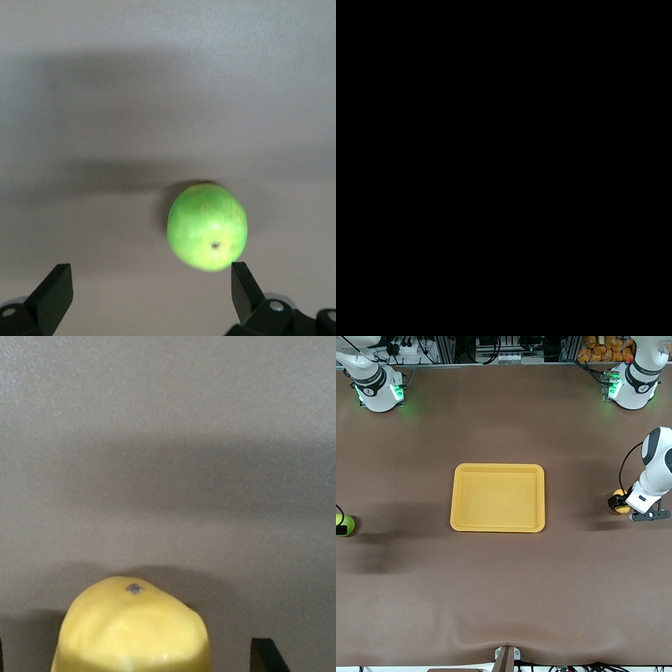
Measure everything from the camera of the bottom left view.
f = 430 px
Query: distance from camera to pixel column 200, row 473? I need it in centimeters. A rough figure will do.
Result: 16 cm
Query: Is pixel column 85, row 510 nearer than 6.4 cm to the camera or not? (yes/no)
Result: no
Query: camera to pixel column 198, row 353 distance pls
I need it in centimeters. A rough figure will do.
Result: 15 cm
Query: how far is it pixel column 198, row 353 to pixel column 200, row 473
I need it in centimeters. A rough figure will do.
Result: 4 cm
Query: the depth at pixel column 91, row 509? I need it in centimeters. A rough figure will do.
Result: 16 cm
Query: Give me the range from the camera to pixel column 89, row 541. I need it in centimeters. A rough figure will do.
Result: 16 cm
